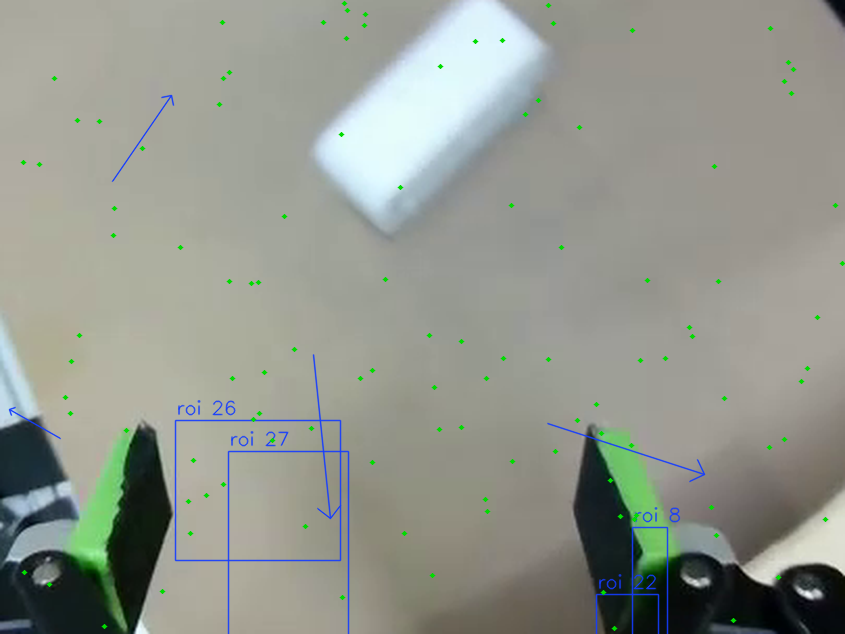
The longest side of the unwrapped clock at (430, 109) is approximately 13.3 cm.
